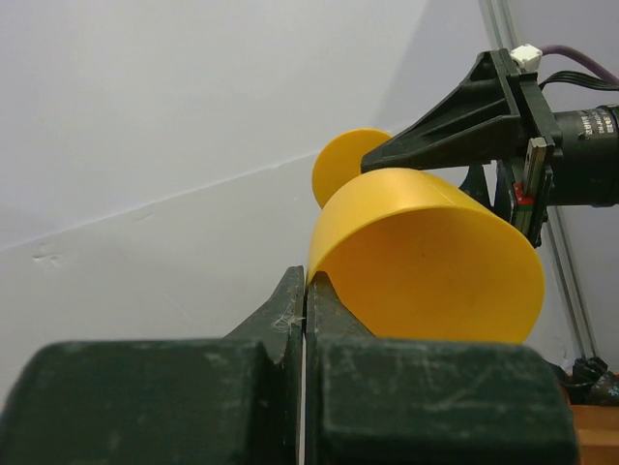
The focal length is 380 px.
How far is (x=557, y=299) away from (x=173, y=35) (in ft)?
2.833

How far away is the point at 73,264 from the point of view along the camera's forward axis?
1.546ft

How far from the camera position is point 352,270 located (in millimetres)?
175

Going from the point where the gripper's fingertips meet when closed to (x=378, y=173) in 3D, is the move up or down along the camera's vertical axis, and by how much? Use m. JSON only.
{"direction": "up", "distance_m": 0.044}

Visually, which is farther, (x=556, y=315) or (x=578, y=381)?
(x=556, y=315)

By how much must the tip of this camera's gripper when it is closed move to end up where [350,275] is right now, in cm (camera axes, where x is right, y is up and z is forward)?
(2.1, -0.2, 2.5)

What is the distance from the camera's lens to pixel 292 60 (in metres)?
0.579

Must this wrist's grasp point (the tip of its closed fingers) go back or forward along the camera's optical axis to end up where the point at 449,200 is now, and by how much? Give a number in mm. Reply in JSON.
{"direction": "back", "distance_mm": 25}

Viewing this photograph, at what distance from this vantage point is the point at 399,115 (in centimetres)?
64.8

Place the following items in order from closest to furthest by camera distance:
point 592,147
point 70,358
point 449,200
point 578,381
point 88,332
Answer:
1. point 70,358
2. point 449,200
3. point 592,147
4. point 88,332
5. point 578,381

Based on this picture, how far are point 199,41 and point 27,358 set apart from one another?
467mm

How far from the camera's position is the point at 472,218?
0.144 m

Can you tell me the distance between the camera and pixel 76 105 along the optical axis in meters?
0.475

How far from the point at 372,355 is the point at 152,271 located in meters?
0.518

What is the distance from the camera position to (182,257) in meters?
0.518

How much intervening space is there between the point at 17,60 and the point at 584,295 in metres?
1.023

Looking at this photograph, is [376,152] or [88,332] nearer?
[376,152]

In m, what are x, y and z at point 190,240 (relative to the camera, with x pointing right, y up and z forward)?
(-0.165, -0.009, 0.522)

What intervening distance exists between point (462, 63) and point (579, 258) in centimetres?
44.7

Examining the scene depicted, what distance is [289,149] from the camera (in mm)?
577

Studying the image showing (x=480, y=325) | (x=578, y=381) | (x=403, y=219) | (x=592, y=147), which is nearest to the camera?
(x=480, y=325)

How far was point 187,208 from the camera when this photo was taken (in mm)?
522

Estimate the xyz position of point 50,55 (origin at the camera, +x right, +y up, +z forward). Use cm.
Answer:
(-32.2, 22.2, 46.6)

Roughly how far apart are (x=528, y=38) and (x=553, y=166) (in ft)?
2.126

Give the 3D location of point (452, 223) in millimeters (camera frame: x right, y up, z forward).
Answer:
(59, 5, 157)

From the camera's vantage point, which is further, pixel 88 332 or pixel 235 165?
pixel 235 165

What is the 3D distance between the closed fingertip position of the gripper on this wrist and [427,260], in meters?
0.059
